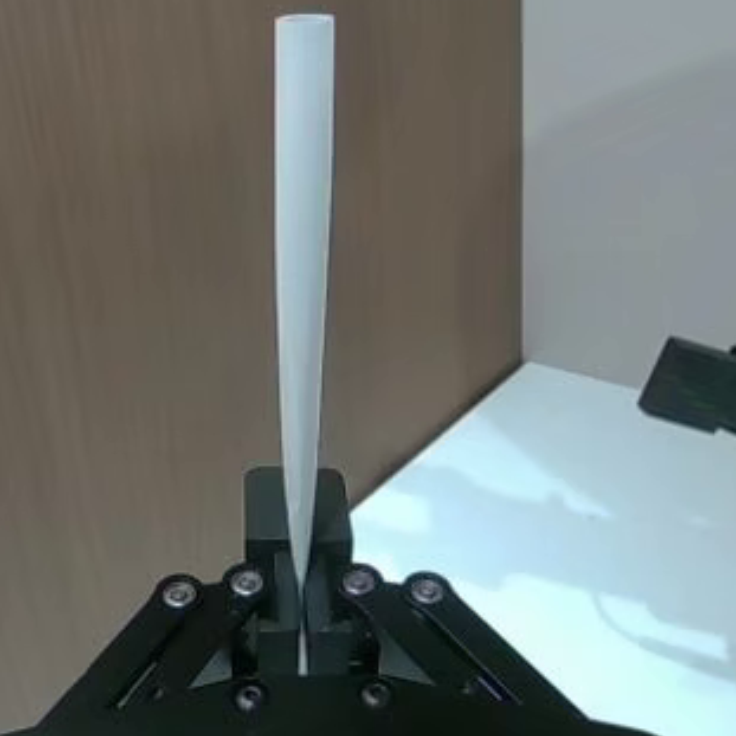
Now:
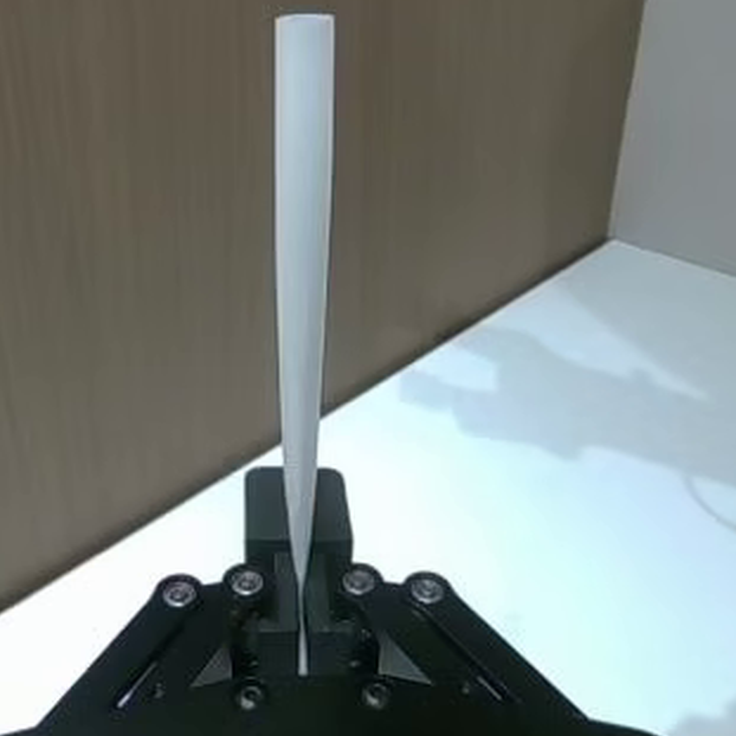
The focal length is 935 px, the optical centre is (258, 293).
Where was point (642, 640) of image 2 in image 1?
out of view
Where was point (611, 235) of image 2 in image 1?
[525, 358]
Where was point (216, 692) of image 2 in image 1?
on the gripper
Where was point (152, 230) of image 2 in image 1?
[105, 445]
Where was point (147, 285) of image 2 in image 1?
[106, 490]
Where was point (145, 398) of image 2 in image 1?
[113, 585]
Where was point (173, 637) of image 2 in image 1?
on the gripper
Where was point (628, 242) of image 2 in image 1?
[540, 363]
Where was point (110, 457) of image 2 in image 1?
[86, 642]
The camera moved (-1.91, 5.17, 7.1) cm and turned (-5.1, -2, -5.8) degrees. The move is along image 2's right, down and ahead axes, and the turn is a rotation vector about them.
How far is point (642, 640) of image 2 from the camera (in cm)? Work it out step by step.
Same point in image 1: out of view, so can't triangulate
Depth by eye ≈ 36.0 cm
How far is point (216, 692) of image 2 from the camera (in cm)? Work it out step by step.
Same point in image 1: it moves with the camera, so can't triangulate
Depth by eye ≈ 11.5 cm
